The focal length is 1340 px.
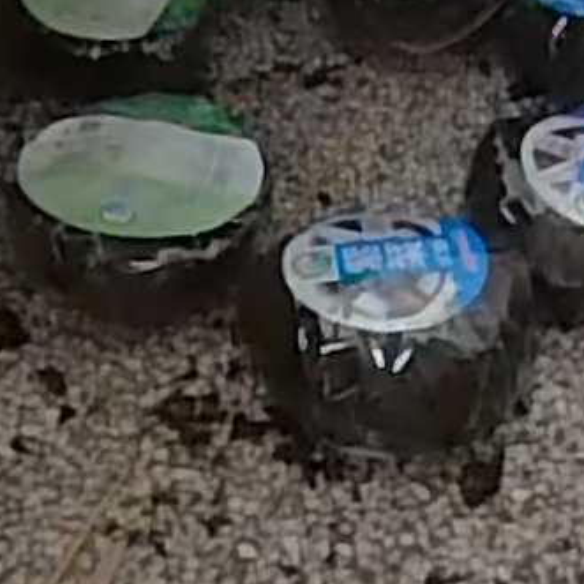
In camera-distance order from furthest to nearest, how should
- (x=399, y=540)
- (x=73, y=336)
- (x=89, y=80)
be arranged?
(x=89, y=80)
(x=73, y=336)
(x=399, y=540)

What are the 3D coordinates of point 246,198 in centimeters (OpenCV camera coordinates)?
(-2.8, -5.8, 83.6)

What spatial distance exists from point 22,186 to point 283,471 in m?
0.236

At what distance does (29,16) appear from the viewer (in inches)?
37.07

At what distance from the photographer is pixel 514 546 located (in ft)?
2.427

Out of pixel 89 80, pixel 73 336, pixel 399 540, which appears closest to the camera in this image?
pixel 399 540

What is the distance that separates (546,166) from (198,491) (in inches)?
11.86

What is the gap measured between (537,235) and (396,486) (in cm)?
17.9

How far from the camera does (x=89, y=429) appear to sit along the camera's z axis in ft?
2.611

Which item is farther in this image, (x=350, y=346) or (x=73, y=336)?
(x=73, y=336)

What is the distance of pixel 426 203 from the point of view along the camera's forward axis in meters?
0.923

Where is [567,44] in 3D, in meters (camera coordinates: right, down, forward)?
(0.202, -0.182, 0.969)

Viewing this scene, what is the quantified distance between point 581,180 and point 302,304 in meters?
0.208

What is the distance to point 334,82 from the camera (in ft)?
3.307

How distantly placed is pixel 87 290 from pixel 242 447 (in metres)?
0.135

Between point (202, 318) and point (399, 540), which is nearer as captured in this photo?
point (399, 540)

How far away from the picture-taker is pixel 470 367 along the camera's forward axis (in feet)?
2.465

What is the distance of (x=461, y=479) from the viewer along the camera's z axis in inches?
30.26

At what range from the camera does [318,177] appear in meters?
0.944

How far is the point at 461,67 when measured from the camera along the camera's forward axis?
1025mm

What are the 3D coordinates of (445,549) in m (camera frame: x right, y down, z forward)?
(0.084, 0.141, 0.737)

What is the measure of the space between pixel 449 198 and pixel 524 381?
0.546 ft

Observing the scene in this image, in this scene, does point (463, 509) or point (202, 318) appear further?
point (202, 318)
